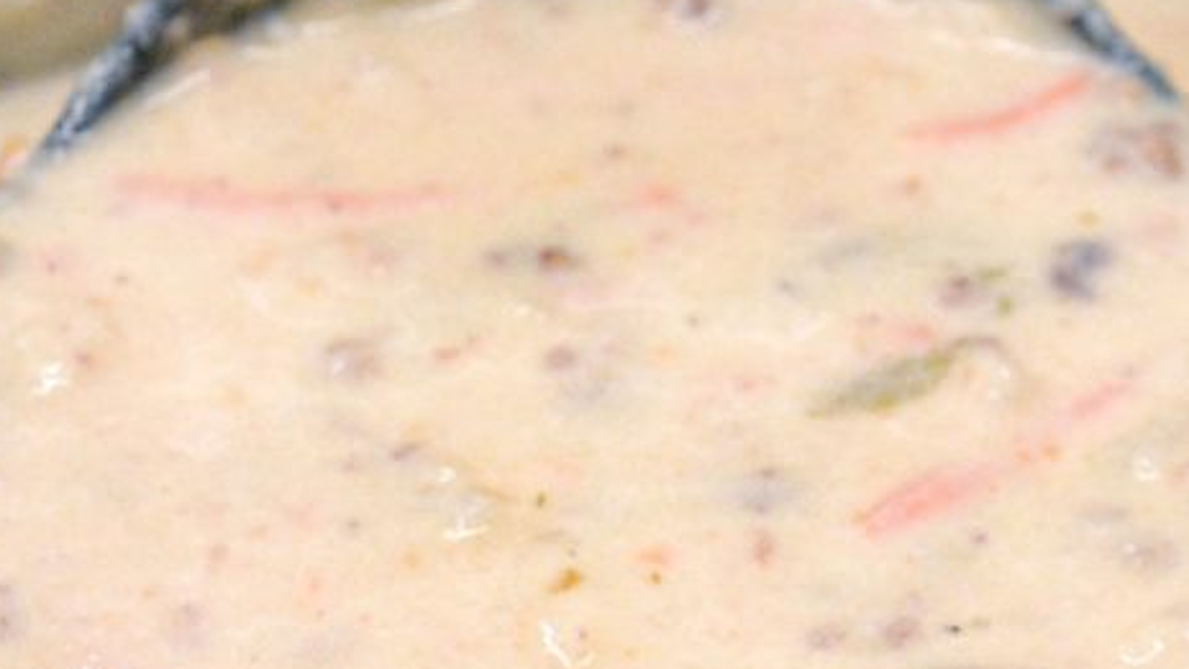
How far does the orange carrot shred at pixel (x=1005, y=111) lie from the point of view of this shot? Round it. 26 centimeters.
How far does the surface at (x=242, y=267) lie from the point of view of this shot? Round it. 24 centimeters.
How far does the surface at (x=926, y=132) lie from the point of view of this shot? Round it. 25 centimeters.
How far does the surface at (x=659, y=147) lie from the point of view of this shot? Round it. 26 centimeters.
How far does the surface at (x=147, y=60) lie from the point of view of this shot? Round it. 26 centimeters.
